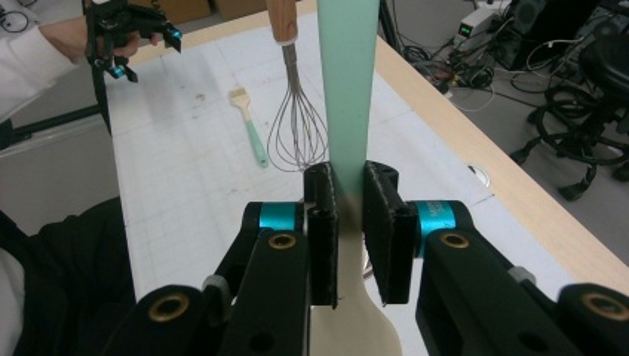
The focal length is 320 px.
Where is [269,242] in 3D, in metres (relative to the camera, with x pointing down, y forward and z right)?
(0.014, 0.070, -0.010)

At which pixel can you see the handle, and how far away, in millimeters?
(344, 89), 89 millimeters

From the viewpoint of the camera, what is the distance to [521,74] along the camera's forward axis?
1576 millimetres

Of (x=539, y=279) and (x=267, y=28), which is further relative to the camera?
(x=267, y=28)

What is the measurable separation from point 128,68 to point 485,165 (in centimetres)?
57.1

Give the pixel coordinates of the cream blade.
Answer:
(356, 327)

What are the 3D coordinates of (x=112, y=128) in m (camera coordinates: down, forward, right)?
(-0.089, 0.584, -0.369)

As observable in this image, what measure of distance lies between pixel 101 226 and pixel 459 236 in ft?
2.284

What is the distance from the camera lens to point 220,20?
1.970 meters

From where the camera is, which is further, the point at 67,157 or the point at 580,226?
the point at 67,157

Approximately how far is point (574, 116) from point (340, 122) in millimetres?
1700

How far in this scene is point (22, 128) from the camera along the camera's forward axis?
4.774 ft

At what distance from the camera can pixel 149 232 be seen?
1.510 feet

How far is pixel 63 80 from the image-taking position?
1.667 meters

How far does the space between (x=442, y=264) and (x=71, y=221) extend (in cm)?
75.0

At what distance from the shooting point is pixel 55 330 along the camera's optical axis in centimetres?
48.2

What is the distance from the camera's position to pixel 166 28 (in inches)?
20.47

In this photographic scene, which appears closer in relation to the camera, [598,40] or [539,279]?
[539,279]

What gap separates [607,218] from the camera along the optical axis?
3.696 feet
